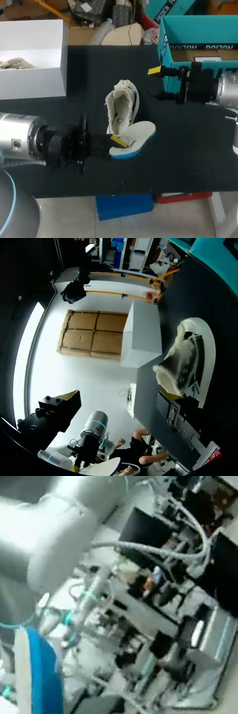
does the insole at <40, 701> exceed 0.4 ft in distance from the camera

no

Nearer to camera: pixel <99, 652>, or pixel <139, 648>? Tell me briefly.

Comparing pixel <99, 652> with pixel <139, 648>, the nearer to the camera is pixel <139, 648>.

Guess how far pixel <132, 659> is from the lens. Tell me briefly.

Pixel <132, 659> lies at roughly 11.7 ft from the camera.

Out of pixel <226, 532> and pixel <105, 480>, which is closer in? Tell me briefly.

Of pixel <226, 532> and pixel <105, 480>, nearest the camera position is pixel <105, 480>.

